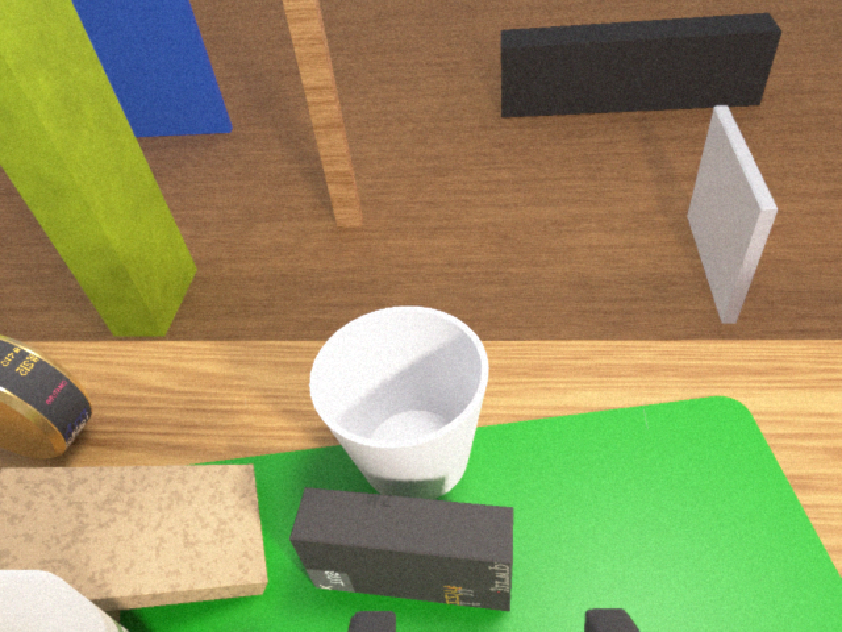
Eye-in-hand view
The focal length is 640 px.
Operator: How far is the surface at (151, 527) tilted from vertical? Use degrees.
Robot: 62
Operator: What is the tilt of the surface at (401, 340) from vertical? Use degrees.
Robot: 10
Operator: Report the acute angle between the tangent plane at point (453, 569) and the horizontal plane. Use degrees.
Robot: 90
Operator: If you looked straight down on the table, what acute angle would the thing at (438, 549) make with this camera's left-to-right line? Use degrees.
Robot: 9
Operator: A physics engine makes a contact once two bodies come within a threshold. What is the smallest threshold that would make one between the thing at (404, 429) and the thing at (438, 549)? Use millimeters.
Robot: 16
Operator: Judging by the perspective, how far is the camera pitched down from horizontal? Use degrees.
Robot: 46
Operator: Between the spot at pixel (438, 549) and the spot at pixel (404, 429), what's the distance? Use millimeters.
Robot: 115
